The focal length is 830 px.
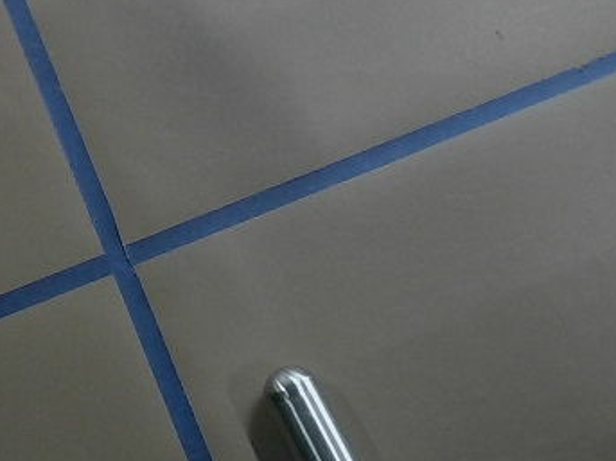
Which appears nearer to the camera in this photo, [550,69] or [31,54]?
[31,54]

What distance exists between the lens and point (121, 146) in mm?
380

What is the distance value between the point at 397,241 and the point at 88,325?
14.5 centimetres

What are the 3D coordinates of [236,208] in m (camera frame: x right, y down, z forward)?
(-0.033, -0.010, 0.380)

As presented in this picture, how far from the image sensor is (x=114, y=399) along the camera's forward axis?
357mm

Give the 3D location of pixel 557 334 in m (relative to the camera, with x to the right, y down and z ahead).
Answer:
(0.113, 0.048, 0.385)

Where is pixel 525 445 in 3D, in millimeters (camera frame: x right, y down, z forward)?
(96, 96, 372)

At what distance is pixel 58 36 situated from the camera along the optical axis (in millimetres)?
387

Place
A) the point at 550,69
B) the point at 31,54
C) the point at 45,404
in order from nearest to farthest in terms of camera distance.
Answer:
the point at 45,404 < the point at 31,54 < the point at 550,69

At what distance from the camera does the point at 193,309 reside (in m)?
0.368

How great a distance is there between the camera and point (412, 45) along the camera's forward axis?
0.405 meters

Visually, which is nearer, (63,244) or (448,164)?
(63,244)

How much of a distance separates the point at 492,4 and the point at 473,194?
0.095 meters

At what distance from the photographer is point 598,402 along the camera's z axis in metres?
0.380

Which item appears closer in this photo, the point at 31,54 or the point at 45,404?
the point at 45,404

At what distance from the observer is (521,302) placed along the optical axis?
38.6 centimetres

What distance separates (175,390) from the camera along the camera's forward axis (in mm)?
361

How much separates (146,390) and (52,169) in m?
0.109

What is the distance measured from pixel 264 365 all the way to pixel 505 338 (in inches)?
4.32

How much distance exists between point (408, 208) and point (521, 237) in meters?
0.054

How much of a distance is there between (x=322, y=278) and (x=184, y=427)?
0.297ft

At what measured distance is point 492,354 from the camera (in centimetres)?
37.9

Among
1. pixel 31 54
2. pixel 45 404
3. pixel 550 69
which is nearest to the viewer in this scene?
pixel 45 404
